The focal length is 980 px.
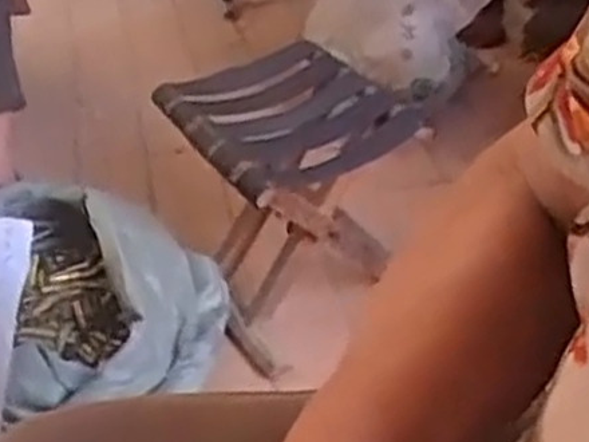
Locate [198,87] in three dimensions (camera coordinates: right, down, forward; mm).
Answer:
(-125, -174, 1280)

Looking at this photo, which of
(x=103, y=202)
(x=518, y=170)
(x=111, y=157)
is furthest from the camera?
(x=111, y=157)

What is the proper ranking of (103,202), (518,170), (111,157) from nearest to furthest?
(518,170) → (103,202) → (111,157)

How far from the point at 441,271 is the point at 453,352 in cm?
3.4

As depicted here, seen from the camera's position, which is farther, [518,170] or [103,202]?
[103,202]

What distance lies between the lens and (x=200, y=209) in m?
1.73

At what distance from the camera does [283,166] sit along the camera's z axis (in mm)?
1198

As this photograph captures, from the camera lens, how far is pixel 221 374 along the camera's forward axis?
1.25 meters

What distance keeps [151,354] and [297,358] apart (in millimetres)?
213

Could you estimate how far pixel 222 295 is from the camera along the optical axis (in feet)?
4.29

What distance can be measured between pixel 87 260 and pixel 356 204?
49.3 cm

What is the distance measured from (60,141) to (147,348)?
64.1cm

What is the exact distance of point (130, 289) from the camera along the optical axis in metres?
1.14

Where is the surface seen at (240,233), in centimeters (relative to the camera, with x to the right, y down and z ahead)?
(-7.4, 1.7, 134.4)

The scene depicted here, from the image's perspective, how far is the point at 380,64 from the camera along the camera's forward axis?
1564mm

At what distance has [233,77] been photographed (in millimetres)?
1320

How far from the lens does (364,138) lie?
47.39 inches

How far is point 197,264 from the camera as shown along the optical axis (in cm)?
129.1

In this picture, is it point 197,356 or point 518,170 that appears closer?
point 518,170

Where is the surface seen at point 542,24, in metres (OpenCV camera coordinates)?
(0.453, -0.358, 1.784)

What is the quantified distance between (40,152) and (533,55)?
2.991ft

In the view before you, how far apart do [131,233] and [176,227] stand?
19.89 inches
